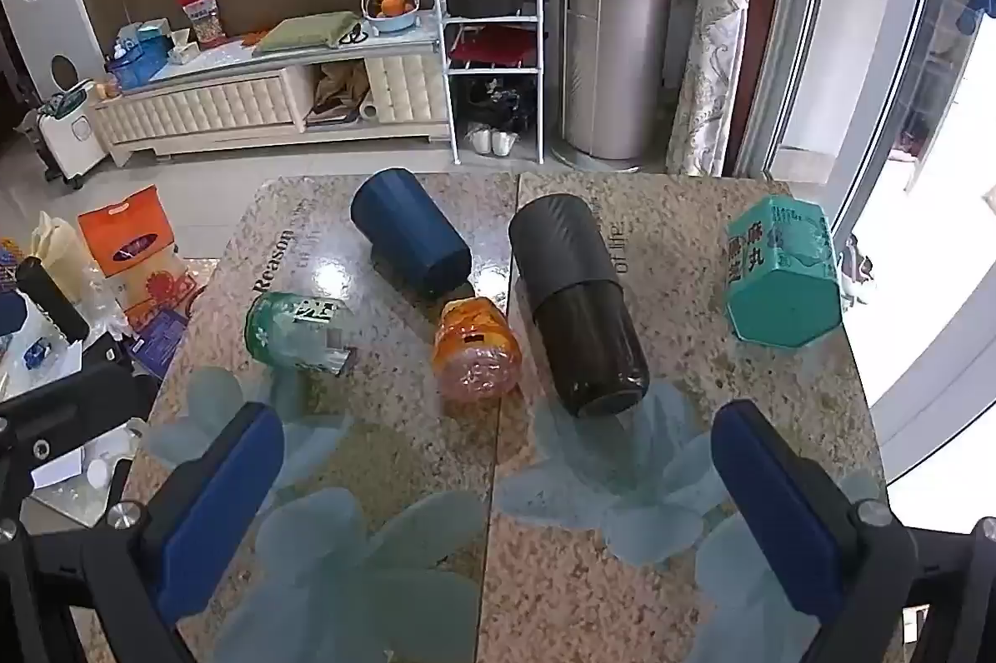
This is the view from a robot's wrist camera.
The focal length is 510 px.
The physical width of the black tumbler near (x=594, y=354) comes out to 2.8 inches.
